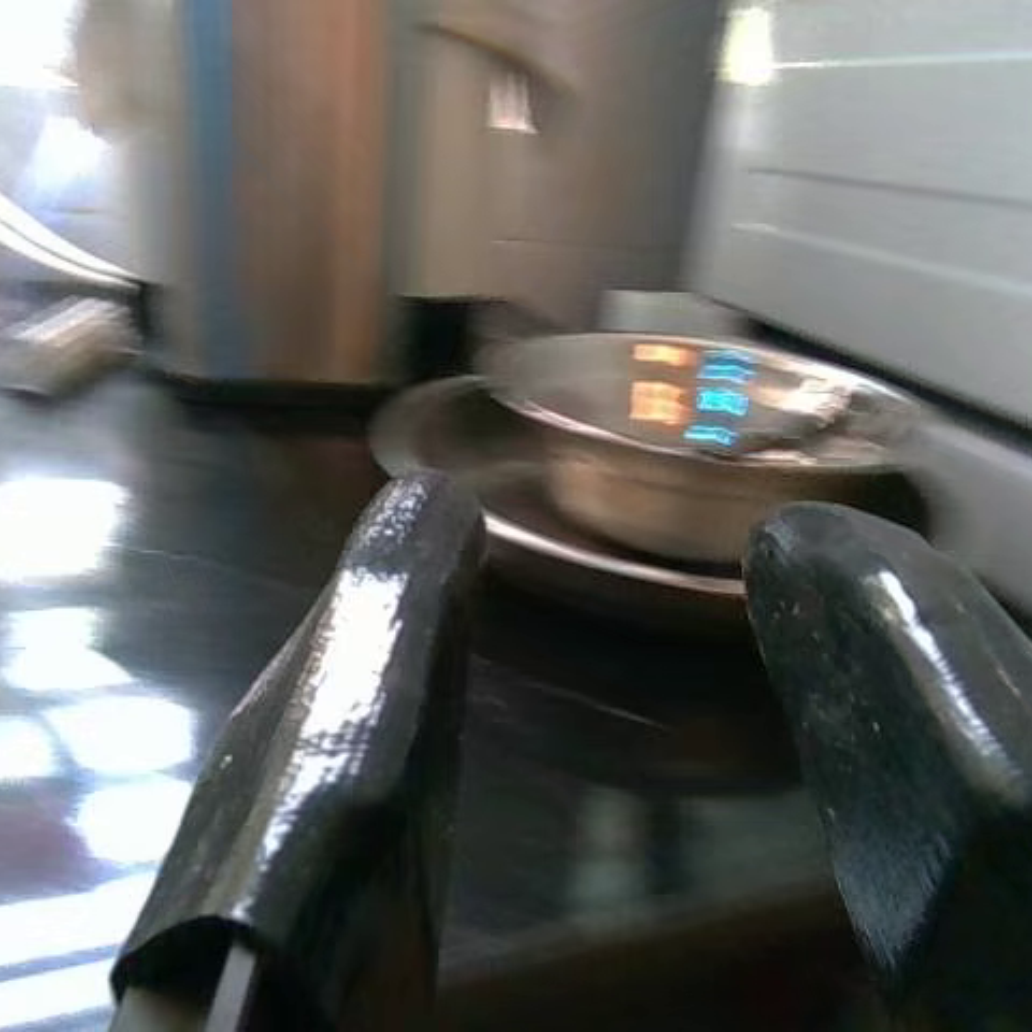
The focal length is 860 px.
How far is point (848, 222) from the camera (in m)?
0.426
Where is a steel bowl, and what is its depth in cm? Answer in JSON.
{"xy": [639, 396], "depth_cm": 33.4}
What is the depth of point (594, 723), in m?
0.212
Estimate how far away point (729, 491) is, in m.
0.253
